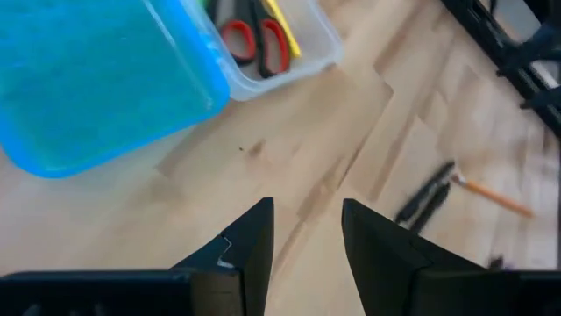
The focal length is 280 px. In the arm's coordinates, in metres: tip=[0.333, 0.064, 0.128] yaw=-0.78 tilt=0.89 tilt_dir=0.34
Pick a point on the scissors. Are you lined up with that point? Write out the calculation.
Scissors: at (252, 21)
Spot straight below the gripper: (221, 246)
Offset right in the image ≈ 0.002 m
Offset up in the image ≈ 0.197 m
Image right, in the arm's axes = (cos(yaw), sin(yaw)) = (cos(-0.78), sin(-0.78)) = (0.711, -0.703)
Image up, in the arm's axes = (-sin(yaw), cos(yaw)) = (0.703, 0.711)
Move = offset right · image right + offset up · image up = 0.002 · (0.711, -0.703) + 0.197 · (0.703, 0.711) = (0.140, 0.139) m
New position = tip + move = (0.333, 0.064) + (0.140, 0.139) = (0.473, 0.203) m
Length of the move = √(0.140² + 0.139²) = 0.197 m
Lined up (within 0.02 m)? 0.197 ≥ 0.02, so no
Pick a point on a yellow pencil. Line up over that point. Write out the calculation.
Yellow pencil: at (294, 47)
Spot straight below the gripper: (221, 246)
Offset right in the image ≈ 0.053 m
Offset up in the image ≈ 0.193 m
Image right, in the arm's axes = (cos(yaw), sin(yaw)) = (cos(-0.78), sin(-0.78)) = (0.711, -0.703)
Image up, in the arm's axes = (-sin(yaw), cos(yaw)) = (0.703, 0.711)
Move = offset right · image right + offset up · image up = 0.053 · (0.711, -0.703) + 0.193 · (0.703, 0.711) = (0.173, 0.100) m
New position = tip + move = (0.333, 0.064) + (0.173, 0.100) = (0.506, 0.164) m
Length of the move = √(0.173² + 0.100²) = 0.200 m
Lined up before the move (within 0.02 m)? 0.200 ≥ 0.02, so no
